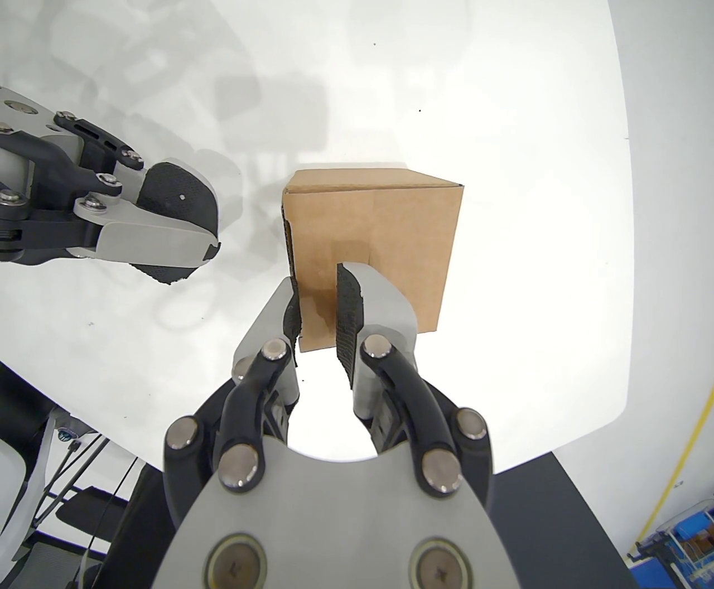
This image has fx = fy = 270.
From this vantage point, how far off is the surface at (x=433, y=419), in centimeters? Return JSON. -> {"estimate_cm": 6.6}
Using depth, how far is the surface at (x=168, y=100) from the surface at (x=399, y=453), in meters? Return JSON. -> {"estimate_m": 0.219}
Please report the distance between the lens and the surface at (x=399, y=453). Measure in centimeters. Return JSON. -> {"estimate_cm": 6.1}
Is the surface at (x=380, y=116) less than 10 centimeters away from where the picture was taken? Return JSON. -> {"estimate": false}
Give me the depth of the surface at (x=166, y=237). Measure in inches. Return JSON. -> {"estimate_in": 4.5}
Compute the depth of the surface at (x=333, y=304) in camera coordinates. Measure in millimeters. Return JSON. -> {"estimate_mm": 133}
